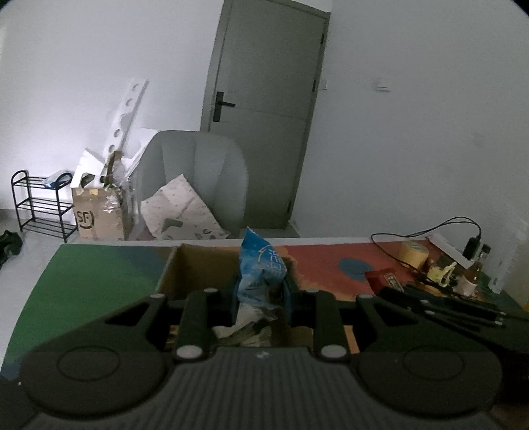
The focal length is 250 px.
The cardboard box at pixel x=101, y=214, compared to the blue packet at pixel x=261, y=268, appears on the left side in the image.
Pushing the blue packet to the cardboard box at pixel x=101, y=214 moves it, in depth from the camera, farther
